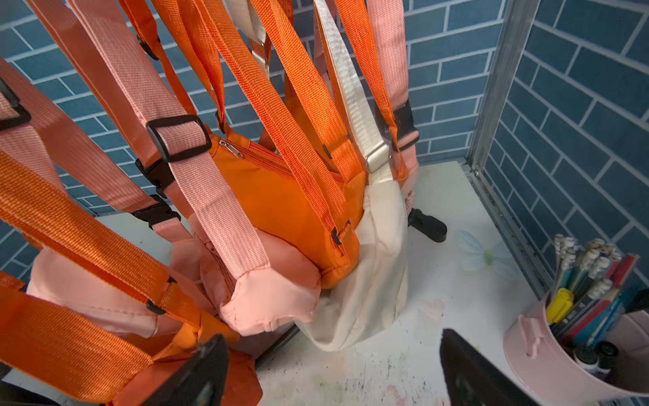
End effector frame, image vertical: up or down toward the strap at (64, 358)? down
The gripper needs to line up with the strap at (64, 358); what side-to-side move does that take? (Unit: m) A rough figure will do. left by 0.18 m
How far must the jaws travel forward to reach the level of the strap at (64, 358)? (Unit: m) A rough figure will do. ~0.03 m
